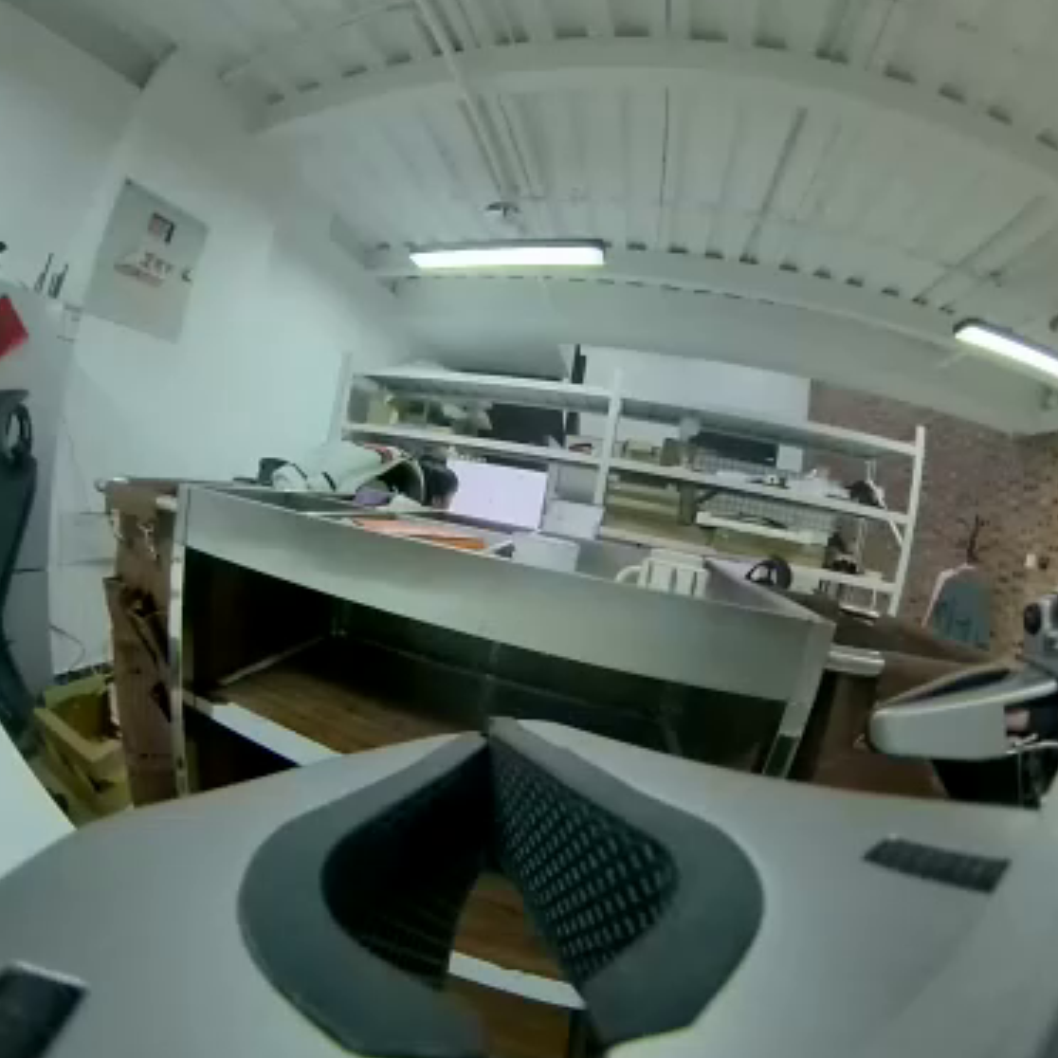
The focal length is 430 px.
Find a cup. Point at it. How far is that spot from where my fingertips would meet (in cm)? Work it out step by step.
Where the fingertips would meet: pixel (514, 711), depth ≈ 11.0 cm
Cup: pixel (678, 573), depth ≈ 42.4 cm
Forward = object depth − fingertip depth = 42.4 − 11.0 = 31.4 cm
Right of the fingertips ≈ 19.4 cm
Down from the fingertips ≈ 0.7 cm
Total distance = √(forward² + right² + down²) = √(31.4² + 19.4² + 0.7²) = 36.9 cm
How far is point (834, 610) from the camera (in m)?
0.658
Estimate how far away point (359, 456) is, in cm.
115.0
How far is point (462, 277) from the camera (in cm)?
336.8
